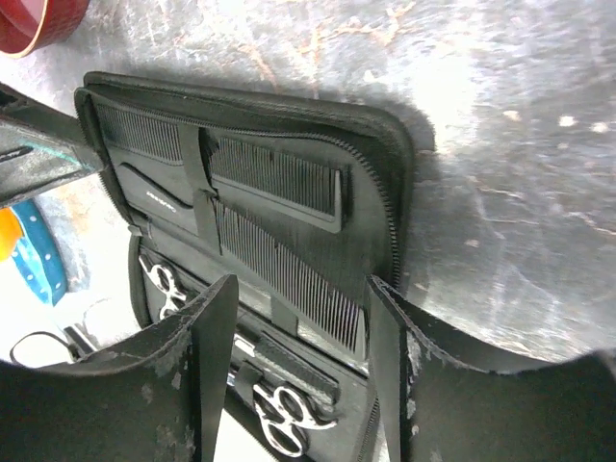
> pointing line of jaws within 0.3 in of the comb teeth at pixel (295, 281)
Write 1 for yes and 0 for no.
0
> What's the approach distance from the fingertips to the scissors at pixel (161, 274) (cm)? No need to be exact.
Looks like 7 cm.
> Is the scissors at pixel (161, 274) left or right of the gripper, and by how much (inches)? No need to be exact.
4 in to the left, approximately.
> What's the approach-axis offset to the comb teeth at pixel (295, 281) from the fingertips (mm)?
About 14 mm.
